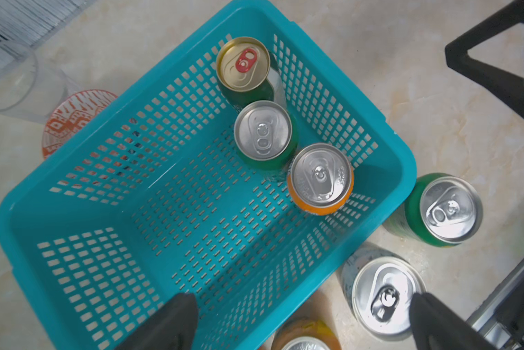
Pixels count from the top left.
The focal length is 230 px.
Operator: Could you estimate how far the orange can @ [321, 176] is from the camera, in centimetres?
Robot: about 20.5 cm
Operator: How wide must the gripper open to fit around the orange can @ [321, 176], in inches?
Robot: about 2.2 in
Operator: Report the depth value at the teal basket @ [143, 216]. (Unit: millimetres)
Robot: about 320 mm
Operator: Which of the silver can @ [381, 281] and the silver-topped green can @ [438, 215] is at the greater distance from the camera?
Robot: the silver-topped green can
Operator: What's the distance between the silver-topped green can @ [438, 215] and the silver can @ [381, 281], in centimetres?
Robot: about 8.2 cm
